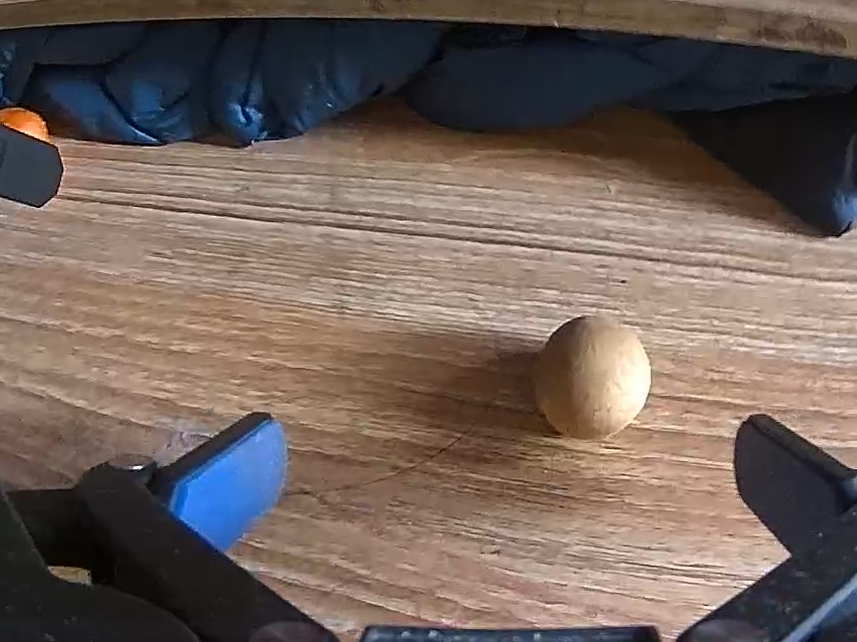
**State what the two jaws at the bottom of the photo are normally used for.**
Gripping and picking up objects

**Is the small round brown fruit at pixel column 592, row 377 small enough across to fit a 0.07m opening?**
Yes

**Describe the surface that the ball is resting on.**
It is resting on a brown surface with a wood-grain pattern.

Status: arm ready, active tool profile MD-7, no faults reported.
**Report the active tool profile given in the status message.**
MD-7

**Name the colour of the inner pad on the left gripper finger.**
Blue

